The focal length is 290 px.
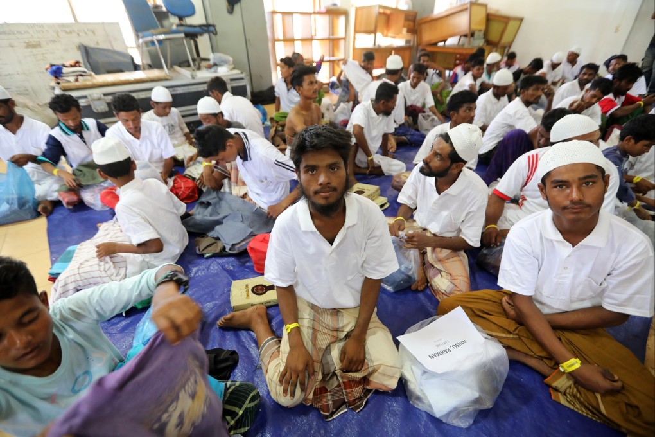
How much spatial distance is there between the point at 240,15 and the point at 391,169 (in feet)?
16.8

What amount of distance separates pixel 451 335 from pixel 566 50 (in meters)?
8.60

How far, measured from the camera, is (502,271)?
1.51m

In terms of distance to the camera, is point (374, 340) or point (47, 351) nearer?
point (47, 351)

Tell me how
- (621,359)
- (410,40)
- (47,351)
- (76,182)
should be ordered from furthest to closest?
(410,40), (76,182), (621,359), (47,351)

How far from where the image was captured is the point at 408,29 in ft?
27.0

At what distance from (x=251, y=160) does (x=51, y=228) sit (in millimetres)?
2145

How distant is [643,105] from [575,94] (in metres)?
1.15

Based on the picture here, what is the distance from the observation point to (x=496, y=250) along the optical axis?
2.12m

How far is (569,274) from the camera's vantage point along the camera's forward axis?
1367mm

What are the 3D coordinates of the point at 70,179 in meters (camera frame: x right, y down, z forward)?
(-2.54, -0.39, 2.91)

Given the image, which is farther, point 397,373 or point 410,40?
point 410,40

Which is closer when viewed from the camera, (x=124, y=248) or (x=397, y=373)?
(x=397, y=373)

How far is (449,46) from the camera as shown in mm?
7504

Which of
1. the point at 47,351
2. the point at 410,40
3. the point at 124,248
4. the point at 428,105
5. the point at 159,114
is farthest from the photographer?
the point at 410,40

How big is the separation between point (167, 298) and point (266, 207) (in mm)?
1929

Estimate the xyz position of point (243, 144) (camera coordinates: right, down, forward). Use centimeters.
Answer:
(-70, -62, 245)

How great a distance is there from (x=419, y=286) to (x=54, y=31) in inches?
269

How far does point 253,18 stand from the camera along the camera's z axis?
6.25 m

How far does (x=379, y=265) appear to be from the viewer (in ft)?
4.64

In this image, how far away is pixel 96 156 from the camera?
1794 mm

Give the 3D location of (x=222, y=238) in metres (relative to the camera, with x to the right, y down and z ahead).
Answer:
(-0.87, 0.16, 2.44)

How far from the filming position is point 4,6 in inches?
179
